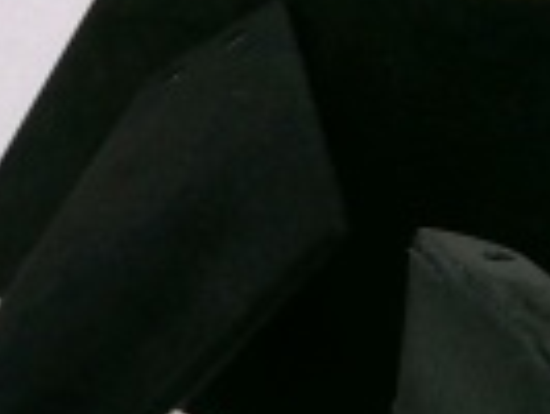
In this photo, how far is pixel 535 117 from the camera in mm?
178

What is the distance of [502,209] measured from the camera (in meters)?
0.173

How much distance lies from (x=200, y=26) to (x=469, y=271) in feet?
0.498

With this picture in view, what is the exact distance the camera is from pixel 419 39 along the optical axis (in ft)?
0.651

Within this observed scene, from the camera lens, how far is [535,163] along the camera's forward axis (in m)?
0.174

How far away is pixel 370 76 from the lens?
0.654ft

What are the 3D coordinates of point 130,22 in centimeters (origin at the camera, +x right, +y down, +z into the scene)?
(-4.0, -5.1, 24.6)

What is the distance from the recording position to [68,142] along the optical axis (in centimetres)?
23.7

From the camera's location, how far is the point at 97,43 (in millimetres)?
249

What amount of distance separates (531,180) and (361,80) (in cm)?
4.5

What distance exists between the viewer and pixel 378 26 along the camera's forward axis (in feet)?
0.672

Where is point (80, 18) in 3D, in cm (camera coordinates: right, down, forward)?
(-5.7, -5.5, 26.0)

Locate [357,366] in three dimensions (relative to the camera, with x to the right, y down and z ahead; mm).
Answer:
(15, 30, 173)

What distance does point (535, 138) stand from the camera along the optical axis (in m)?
0.176

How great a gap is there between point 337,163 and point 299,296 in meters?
0.029
